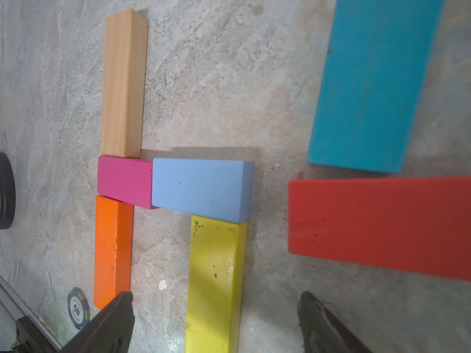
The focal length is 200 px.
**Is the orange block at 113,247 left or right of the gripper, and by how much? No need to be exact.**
left 8 cm

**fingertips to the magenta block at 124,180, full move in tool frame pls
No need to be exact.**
left 6 cm, up 3 cm and forward 6 cm

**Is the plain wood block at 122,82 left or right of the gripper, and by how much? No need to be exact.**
left 6 cm

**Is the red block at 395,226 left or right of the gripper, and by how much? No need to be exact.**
right 6 cm

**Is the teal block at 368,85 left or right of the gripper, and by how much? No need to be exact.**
right 5 cm

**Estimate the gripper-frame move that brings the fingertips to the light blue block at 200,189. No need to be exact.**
left 1 cm, up 4 cm and forward 3 cm

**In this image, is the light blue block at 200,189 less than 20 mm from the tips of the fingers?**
no

